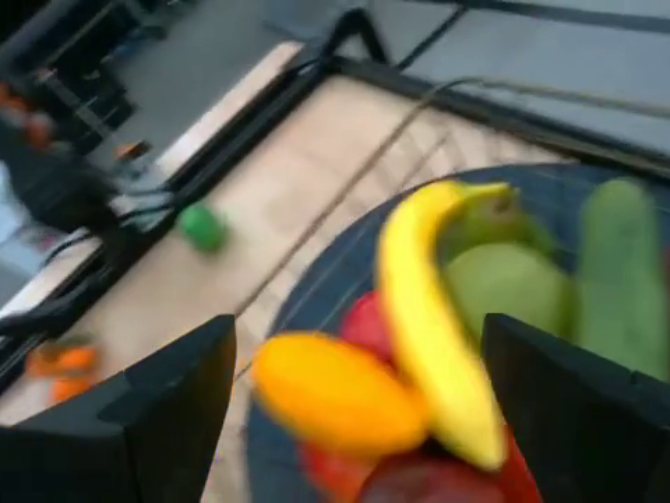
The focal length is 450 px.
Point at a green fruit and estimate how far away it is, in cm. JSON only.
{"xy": [503, 278], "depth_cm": 22.8}
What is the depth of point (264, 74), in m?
0.701
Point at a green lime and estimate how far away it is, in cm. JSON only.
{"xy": [203, 228], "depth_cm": 50.5}
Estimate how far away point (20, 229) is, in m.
2.018
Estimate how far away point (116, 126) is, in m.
3.195
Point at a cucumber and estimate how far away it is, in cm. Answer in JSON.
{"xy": [624, 320], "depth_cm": 19.0}
